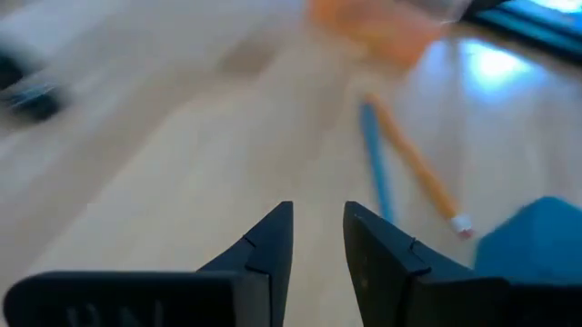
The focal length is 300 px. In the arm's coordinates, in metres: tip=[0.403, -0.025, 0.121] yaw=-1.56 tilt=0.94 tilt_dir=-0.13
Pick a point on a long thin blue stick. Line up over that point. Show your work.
Long thin blue stick: at (368, 123)
Going straight down, the gripper lands at: (276, 285)
Gap right in the picture ≈ 0.089 m
Gap up in the picture ≈ 0.160 m
Picture right, in the arm's axes = (cos(yaw), sin(yaw)) = (cos(-1.56), sin(-1.56)) = (0.011, -1.000)
Picture up, in the arm's axes = (-sin(yaw), cos(yaw)) = (1.000, 0.011)
Move = gap right * picture right + gap up * picture up = 0.089 * (0.011, -1.000) + 0.160 * (1.000, 0.011) = (0.161, -0.087) m
Target = tip + move = (0.403, -0.025) + (0.161, -0.087) = (0.564, -0.112) m
Length of the move = sqrt(0.161^2 + (-0.087)^2) = 0.183 m
Lined up before the move (within 0.02 m)? 0.183 >= 0.02, so no
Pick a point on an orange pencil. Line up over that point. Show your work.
Orange pencil: at (446, 204)
Going straight down, the gripper lands at: (276, 285)
Gap right in the picture ≈ 0.149 m
Gap up in the picture ≈ 0.071 m
Picture right, in the arm's axes = (cos(yaw), sin(yaw)) = (cos(-1.56), sin(-1.56)) = (0.011, -1.000)
Picture up, in the arm's axes = (-sin(yaw), cos(yaw)) = (1.000, 0.011)
Move = gap right * picture right + gap up * picture up = 0.149 * (0.011, -1.000) + 0.071 * (1.000, 0.011) = (0.073, -0.148) m
Target = tip + move = (0.403, -0.025) + (0.073, -0.148) = (0.476, -0.173) m
Length of the move = sqrt(0.073^2 + (-0.148)^2) = 0.165 m
Lined up before the move (within 0.02 m)? 0.165 >= 0.02, so no
